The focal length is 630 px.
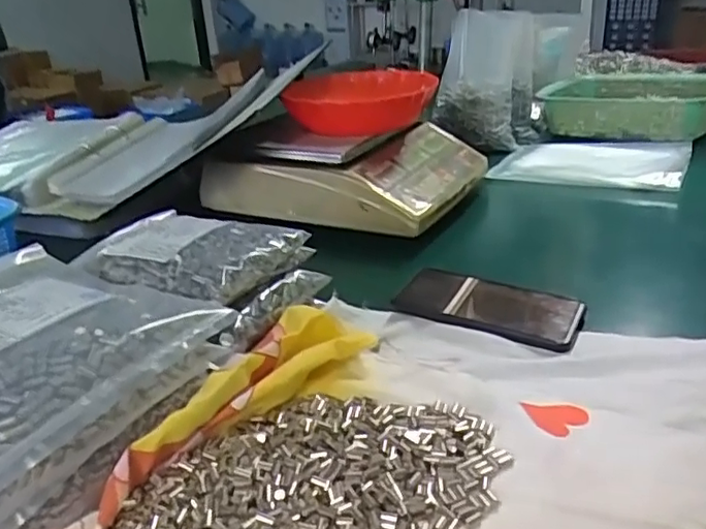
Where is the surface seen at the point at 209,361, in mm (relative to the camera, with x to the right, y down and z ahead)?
(-103, 69, 450)

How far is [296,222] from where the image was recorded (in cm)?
81.2

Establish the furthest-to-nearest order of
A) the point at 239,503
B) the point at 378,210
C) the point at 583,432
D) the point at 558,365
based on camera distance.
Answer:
the point at 378,210 → the point at 558,365 → the point at 583,432 → the point at 239,503

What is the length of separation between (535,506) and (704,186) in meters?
0.629

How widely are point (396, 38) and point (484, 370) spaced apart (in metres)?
1.425

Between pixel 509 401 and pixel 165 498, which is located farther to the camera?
pixel 509 401

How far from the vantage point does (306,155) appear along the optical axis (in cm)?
77.8

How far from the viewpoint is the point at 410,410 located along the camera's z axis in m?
0.462

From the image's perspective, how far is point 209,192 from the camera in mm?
849

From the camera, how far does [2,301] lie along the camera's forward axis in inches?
16.57

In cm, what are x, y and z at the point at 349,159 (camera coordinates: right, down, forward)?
(-0.4, -12.4, 74.4)

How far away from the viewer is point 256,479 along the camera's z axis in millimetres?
386

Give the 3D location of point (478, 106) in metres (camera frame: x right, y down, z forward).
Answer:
(0.208, -0.261, 1.043)

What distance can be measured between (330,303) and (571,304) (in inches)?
8.66

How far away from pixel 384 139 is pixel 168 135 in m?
0.477

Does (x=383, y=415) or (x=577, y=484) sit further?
(x=383, y=415)

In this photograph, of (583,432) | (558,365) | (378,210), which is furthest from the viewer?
(378,210)

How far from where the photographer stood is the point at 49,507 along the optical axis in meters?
0.359

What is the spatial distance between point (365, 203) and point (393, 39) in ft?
3.693

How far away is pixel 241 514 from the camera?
366 millimetres

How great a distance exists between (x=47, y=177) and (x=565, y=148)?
0.769m

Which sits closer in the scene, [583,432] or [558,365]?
[583,432]

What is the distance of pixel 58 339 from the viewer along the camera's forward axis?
0.384m
